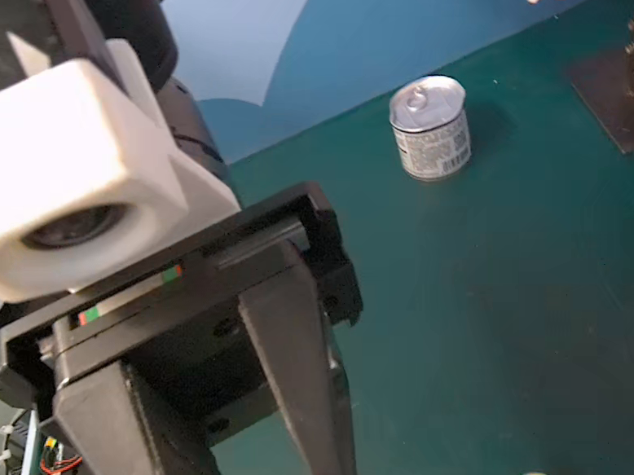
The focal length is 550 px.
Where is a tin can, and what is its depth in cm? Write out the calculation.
Location: (431, 102)
Edge pixels: (424, 78), (435, 179)
Size in pixels = √((435 − 424)² + (179 − 78)²) = 102 px
Physical size ≈ 9.7 cm
Depth = focal length × physical size / size in pixels = 550 × 9.7 / 102 = 52.3 cm
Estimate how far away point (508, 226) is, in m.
0.496
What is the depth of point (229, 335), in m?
0.162
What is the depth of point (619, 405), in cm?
37.6
